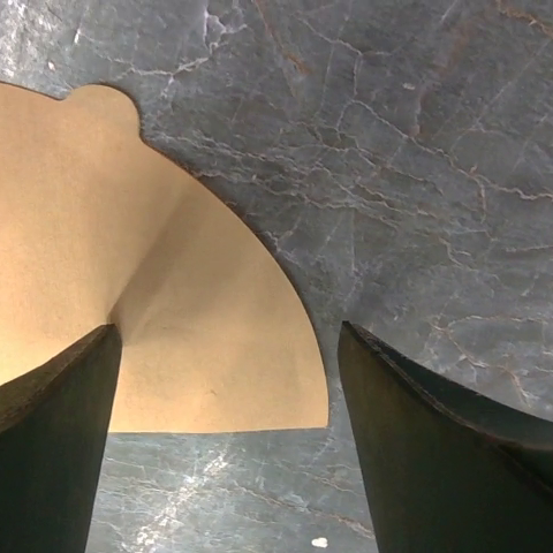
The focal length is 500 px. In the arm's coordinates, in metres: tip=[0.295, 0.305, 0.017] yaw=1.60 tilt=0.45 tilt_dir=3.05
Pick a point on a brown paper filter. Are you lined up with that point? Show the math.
Brown paper filter: pixel (95, 265)
Where the gripper would land: (227, 328)
Gap right in the picture: about -0.037 m
Gap up in the picture: about 0.022 m
Picture right, in the arm's axes = (cos(yaw), sin(yaw)) = (cos(1.60), sin(1.60)) = (-0.029, 1.000)
Picture up, in the arm's axes = (-sin(yaw), cos(yaw)) = (-1.000, -0.029)
Move = gap right * picture right + gap up * picture up = -0.037 * (-0.029, 1.000) + 0.022 * (-1.000, -0.029) = (-0.021, -0.038) m
Target = tip + move = (0.295, 0.305) + (-0.021, -0.038) = (0.274, 0.267) m
Distance to move = sqrt((-0.021)^2 + (-0.038)^2) = 0.043 m
Lined up (within 0.02 m)? 0.043 >= 0.02, so no
